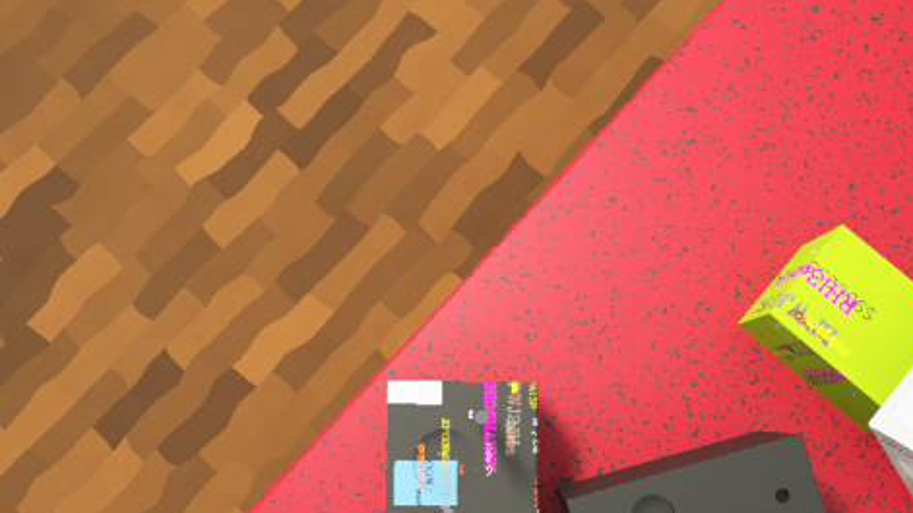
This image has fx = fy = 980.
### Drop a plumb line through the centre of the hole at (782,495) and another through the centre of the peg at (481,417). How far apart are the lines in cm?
12.8 cm

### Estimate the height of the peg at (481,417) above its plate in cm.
4.9 cm

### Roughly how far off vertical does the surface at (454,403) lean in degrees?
90 degrees

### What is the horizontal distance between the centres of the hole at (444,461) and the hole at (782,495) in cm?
14.0 cm

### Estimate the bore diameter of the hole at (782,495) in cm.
0.6 cm

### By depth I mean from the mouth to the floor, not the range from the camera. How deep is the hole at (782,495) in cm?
0.5 cm

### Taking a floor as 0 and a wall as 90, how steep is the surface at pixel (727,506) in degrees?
0 degrees

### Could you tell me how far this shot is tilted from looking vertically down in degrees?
9 degrees

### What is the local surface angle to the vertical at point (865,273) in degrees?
90 degrees

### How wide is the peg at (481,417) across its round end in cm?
0.5 cm

